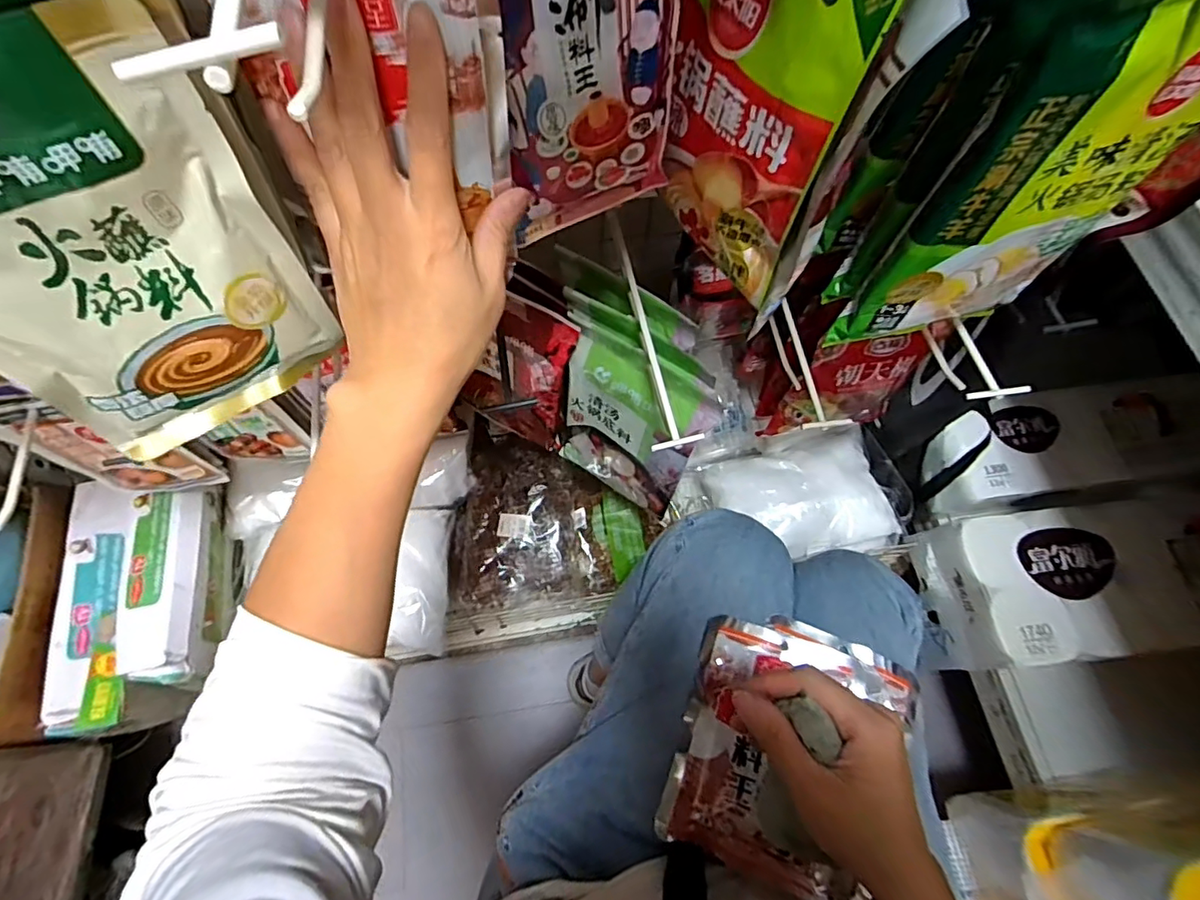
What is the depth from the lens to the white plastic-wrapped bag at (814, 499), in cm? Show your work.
Edge pixels: (708, 504), (863, 438)
Real size parallel to the image plane ~ 22.9 cm
Apparent size = sqrt((863 - 708)**2 + (504 - 438)**2) = 168 px
Focal length ~ 550 px
Distance = focal length * real size / apparent size = 550 * 22.9 / 168 = 75.0 cm
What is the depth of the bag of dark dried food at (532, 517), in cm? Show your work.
Edge pixels: (480, 420), (480, 612)
Real size parallel to the image plane ~ 25.9 cm
Apparent size = 612 - 420 = 192 px
Distance = focal length * real size / apparent size = 550 * 25.9 / 192 = 74.2 cm
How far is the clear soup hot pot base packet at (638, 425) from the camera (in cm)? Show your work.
Edge pixels: (578, 337), (716, 424)
Real size parallel to the image plane ~ 16.5 cm
Apparent size = sqrt((716 - 578)**2 + (424 - 337)**2) = 163 px
Distance = focal length * real size / apparent size = 550 * 16.5 / 163 = 55.7 cm
